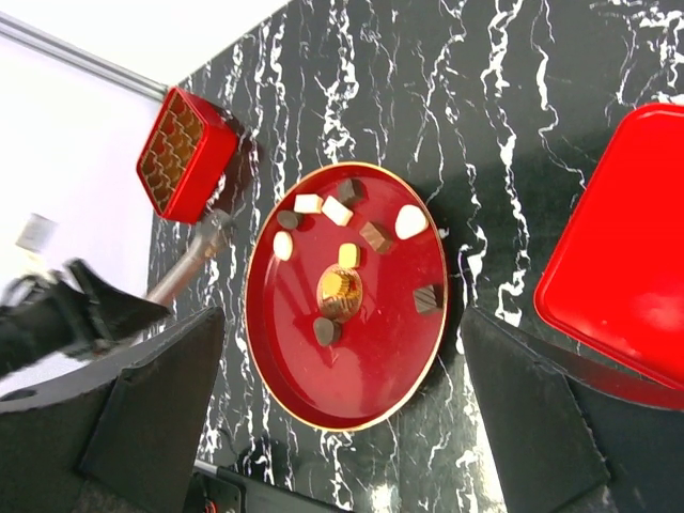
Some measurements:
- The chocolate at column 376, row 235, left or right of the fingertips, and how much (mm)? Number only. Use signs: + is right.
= +36
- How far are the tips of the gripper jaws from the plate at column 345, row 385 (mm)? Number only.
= 345
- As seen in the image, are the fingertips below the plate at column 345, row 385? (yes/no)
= No.
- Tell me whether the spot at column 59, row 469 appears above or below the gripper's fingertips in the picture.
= Below.
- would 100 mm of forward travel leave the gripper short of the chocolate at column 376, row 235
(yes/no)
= Yes.
